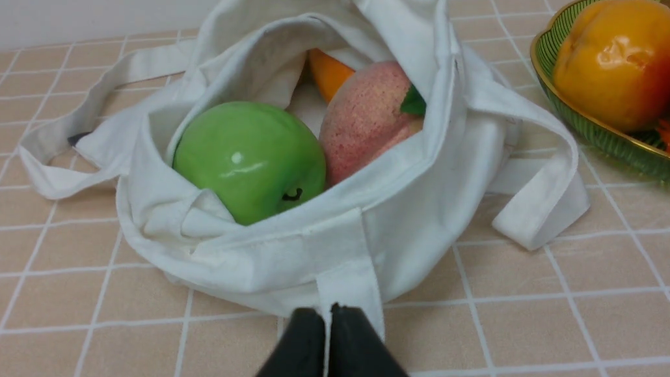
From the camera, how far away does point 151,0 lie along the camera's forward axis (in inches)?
20.28

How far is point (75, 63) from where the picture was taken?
1.594 ft

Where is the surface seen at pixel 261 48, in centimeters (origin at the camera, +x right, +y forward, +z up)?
(-4.4, 35.0, 8.3)

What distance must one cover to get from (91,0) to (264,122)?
12.10 inches

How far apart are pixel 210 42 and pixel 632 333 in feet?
0.881

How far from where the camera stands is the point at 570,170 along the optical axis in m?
0.288

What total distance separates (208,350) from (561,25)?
0.345 m

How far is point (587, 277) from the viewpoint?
302 mm

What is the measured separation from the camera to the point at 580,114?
350 mm

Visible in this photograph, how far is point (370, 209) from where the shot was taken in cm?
23.5

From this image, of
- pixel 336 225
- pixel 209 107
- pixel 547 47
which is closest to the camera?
pixel 336 225

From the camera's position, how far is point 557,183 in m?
0.296

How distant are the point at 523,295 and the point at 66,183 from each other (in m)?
0.265

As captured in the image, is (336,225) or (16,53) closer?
(336,225)

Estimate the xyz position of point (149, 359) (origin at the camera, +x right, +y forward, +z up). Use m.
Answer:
(-0.086, 0.269, -0.079)

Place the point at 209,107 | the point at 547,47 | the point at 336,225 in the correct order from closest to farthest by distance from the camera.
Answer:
the point at 336,225
the point at 209,107
the point at 547,47

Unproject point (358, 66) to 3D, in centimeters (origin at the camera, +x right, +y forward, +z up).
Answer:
(1.4, 35.9, 7.4)

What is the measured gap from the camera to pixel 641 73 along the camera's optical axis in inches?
13.40

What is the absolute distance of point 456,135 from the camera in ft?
0.892

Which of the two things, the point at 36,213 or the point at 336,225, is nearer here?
the point at 336,225

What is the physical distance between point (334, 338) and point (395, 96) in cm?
21.5

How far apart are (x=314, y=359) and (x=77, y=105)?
1.327 feet

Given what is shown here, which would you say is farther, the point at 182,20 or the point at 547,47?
the point at 182,20
